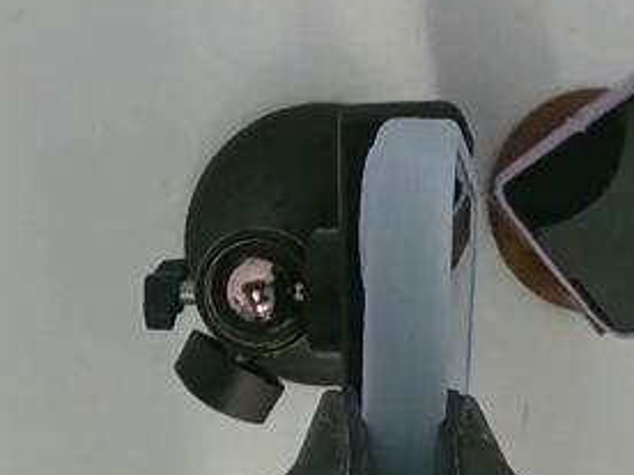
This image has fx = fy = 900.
Prompt: What depth does the camera see the spot at (529, 72) at?
Response: About 37.4 centimetres

Prompt: So how far away from us is the spot at (612, 189) in this picture?
Response: About 25.6 centimetres

Prompt: What is the distance between the camera and the spot at (580, 402)?
Response: About 36.9 centimetres

Prompt: Work out how far the spot at (141, 216) is from the camera's viewpoint.
Response: About 37.4 centimetres

